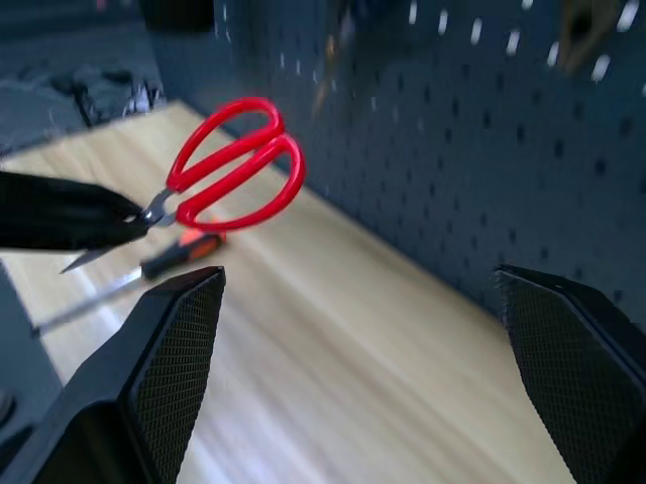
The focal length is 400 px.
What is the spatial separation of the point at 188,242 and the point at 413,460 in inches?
10.07

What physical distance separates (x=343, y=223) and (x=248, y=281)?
102 millimetres

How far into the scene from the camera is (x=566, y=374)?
7.4 cm

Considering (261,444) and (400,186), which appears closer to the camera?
(261,444)

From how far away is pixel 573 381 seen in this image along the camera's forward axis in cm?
7.2

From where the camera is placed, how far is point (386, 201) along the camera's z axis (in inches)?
14.71

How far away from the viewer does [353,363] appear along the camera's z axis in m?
0.29

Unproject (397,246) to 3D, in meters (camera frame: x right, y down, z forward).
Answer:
(0.076, 0.004, 0.386)

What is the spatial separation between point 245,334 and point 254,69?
290 millimetres

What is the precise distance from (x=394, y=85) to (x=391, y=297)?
167 millimetres

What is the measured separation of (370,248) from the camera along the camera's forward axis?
35.3cm

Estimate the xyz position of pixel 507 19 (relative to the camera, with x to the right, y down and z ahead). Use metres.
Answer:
(0.100, -0.118, 0.208)

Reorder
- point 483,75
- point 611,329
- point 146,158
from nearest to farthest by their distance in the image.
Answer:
point 611,329, point 483,75, point 146,158

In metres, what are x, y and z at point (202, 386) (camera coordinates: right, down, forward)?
(-0.025, 0.031, 0.085)

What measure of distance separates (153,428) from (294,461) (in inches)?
8.41

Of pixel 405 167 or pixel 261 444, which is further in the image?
pixel 405 167

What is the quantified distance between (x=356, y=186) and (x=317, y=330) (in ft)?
0.51

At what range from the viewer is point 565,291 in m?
0.08

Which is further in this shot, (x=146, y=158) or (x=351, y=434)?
(x=146, y=158)

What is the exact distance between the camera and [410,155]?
322 mm

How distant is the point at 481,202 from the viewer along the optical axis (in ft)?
0.96

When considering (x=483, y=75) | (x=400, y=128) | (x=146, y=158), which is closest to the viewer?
(x=483, y=75)

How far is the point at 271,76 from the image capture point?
41.4cm
